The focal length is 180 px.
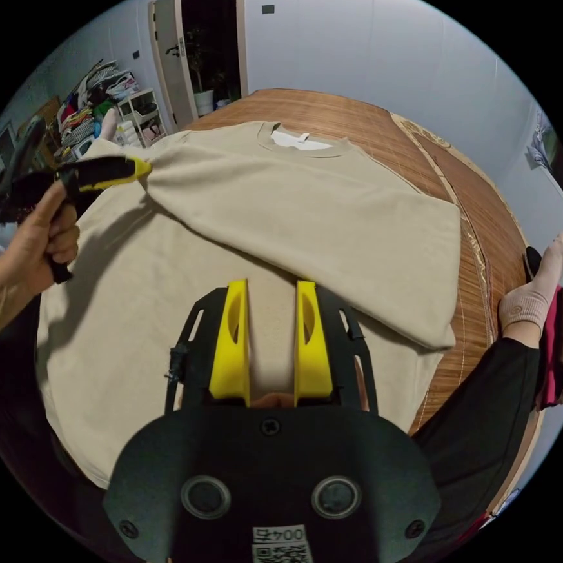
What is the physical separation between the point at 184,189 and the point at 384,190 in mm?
314

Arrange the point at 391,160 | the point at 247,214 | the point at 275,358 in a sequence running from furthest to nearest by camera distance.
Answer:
the point at 391,160 > the point at 247,214 > the point at 275,358

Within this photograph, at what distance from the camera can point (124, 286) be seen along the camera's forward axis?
0.569 feet

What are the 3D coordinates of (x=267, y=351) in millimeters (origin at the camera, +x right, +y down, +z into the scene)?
(-12, 62, 154)

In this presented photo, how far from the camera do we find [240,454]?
3.5 centimetres

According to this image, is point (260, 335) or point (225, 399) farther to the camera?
point (260, 335)

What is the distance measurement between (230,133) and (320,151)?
0.227 metres

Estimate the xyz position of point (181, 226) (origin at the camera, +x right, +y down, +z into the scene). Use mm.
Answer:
(-134, -76, 217)

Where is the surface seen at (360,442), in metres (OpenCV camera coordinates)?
(0.025, 0.047, 0.038)

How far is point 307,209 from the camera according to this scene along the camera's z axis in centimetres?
22.0

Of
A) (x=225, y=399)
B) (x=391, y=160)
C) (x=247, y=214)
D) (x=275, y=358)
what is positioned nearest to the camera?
(x=225, y=399)

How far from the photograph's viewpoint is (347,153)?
31.6cm

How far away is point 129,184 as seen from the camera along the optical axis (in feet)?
0.861

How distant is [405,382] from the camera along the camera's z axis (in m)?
0.138

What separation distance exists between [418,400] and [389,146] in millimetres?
609

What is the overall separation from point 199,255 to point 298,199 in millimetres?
143

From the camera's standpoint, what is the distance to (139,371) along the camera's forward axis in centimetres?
13.4

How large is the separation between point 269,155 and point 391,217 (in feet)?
0.811

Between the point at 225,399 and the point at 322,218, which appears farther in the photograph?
the point at 322,218

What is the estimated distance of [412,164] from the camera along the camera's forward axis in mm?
358

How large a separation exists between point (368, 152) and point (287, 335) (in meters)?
0.461

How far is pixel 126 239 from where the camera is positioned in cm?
20.5
